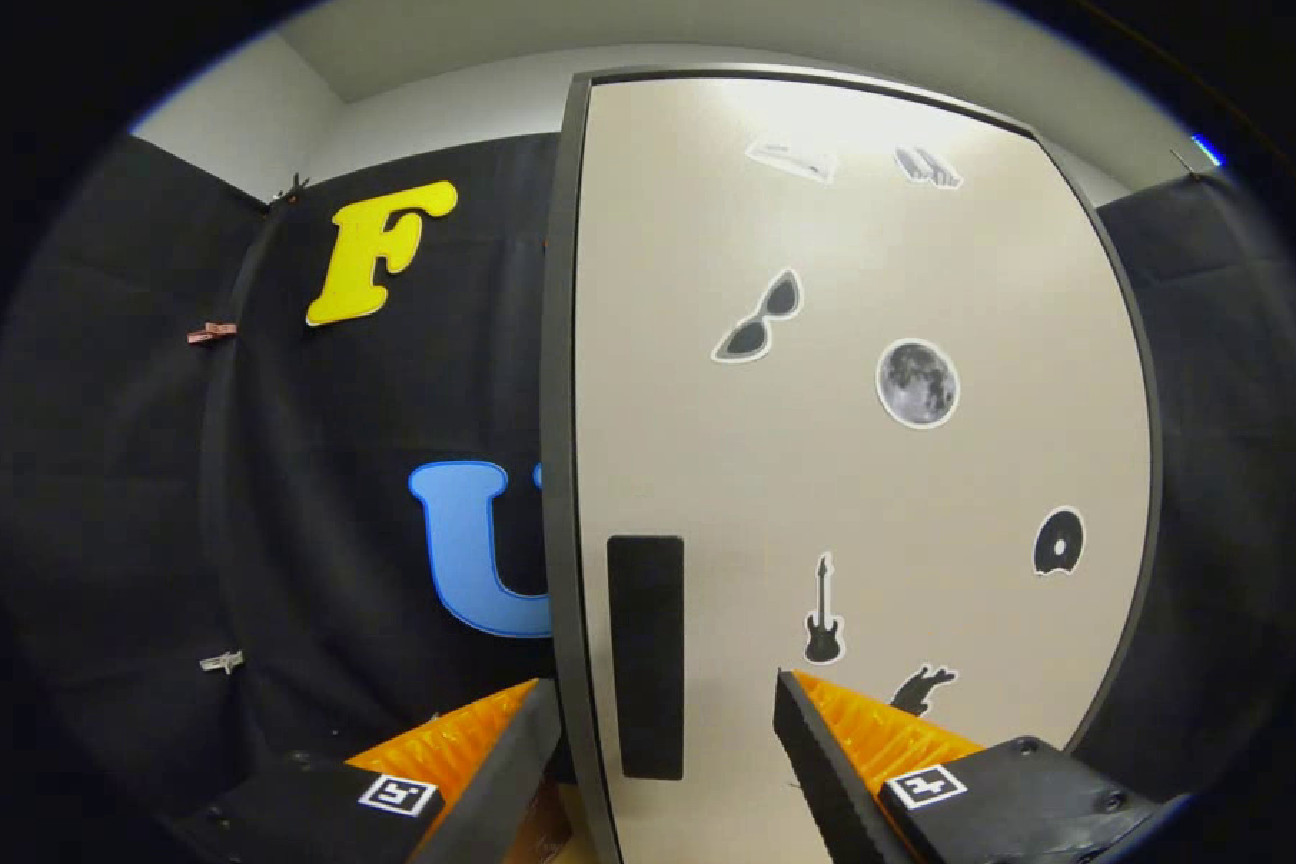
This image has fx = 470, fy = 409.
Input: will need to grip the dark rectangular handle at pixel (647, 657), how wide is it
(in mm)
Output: Roughly 33 millimeters.
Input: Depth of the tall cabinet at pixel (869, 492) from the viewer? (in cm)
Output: Its depth is about 20.1 centimeters.
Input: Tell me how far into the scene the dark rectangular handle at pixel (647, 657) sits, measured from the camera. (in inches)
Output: Looks like 8.1 inches.
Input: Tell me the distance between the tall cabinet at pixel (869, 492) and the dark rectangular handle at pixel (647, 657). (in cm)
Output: Somewhere around 13.5 centimeters.
